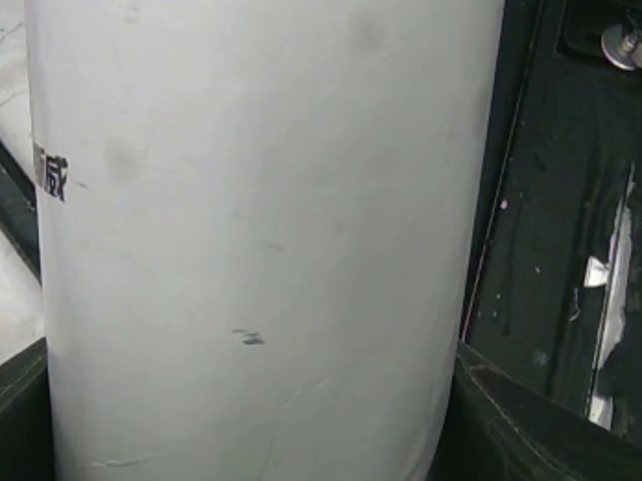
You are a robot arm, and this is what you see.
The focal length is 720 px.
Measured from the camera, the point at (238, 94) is 0.074 m away.
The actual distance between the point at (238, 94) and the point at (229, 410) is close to 0.036 m.
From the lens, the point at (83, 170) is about 0.082 m away.
